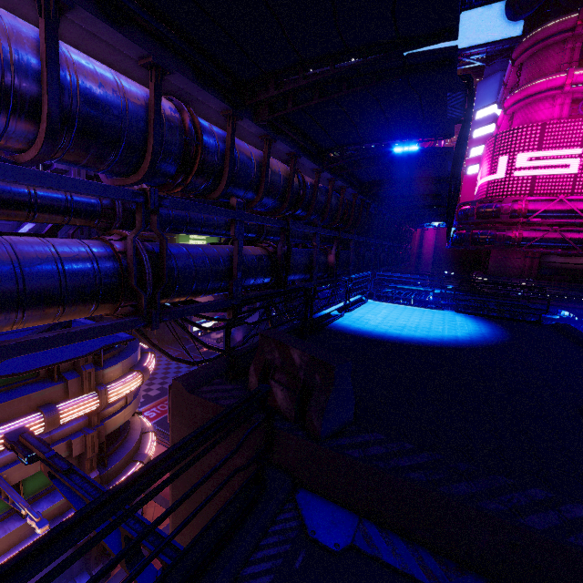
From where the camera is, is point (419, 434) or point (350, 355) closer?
point (419, 434)

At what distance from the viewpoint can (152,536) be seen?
2.68m

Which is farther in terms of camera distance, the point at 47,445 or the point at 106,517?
the point at 47,445

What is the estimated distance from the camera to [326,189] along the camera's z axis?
504 inches

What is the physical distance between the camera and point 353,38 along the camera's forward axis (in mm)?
4824

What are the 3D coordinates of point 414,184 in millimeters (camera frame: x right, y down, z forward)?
(6332, -5491, 14953)

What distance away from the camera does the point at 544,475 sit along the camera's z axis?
118 inches

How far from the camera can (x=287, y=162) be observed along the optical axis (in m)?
10.5

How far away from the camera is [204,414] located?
13.3ft

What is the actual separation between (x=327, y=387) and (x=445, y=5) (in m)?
5.35

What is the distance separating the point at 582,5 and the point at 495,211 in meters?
18.5

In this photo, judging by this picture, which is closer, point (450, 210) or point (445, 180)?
point (450, 210)

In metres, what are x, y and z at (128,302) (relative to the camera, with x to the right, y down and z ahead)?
(-2.95, 0.21, 5.30)

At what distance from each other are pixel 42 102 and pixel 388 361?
6761 millimetres

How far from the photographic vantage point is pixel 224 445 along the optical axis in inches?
155

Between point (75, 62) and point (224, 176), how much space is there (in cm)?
314

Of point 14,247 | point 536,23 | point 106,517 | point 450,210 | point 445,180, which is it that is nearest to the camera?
point 106,517

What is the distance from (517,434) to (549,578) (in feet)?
5.33

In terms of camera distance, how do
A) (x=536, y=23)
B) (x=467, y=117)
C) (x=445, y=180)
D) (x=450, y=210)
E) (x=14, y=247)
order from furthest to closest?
(x=536, y=23)
(x=445, y=180)
(x=450, y=210)
(x=467, y=117)
(x=14, y=247)

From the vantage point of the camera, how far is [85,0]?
12.4 ft

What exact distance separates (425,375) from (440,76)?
5690 mm

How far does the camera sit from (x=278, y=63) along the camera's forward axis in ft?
18.2

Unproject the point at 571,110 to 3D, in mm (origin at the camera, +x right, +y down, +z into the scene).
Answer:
(25795, -16652, 26844)
